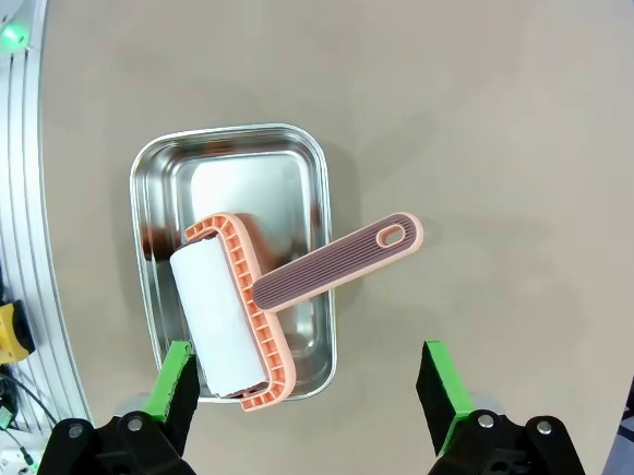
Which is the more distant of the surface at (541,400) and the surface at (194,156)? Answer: Farther: the surface at (541,400)
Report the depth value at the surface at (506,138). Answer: It's 0.299 m away.
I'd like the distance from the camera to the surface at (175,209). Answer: It's 0.288 m away.
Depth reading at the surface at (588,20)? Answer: Its depth is about 0.284 m.
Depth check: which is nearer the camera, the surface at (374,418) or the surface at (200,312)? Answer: The surface at (200,312) is closer.
